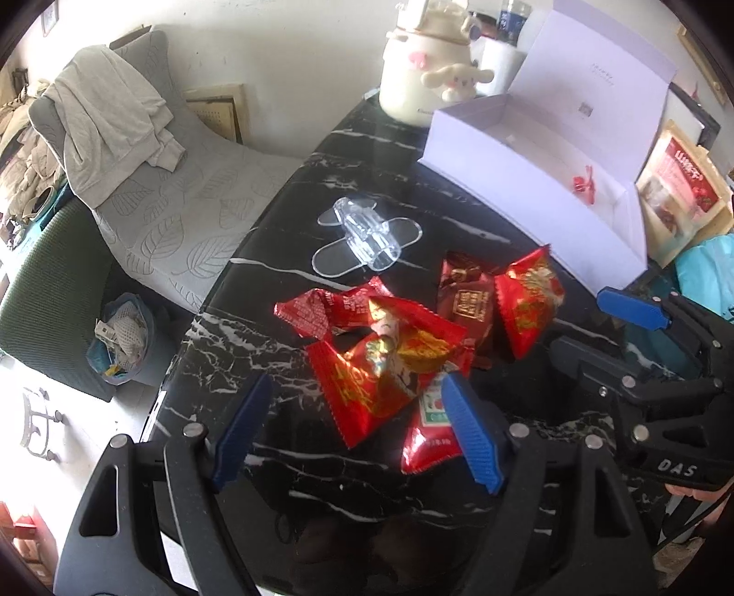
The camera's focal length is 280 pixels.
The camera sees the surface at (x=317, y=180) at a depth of 22.2 cm.
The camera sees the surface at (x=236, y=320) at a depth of 15.6 cm.
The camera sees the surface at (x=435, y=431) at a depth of 11.9 cm.
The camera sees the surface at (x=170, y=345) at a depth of 73.0 cm.
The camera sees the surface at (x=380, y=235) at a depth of 16.9 cm.
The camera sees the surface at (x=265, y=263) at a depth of 17.8 cm.
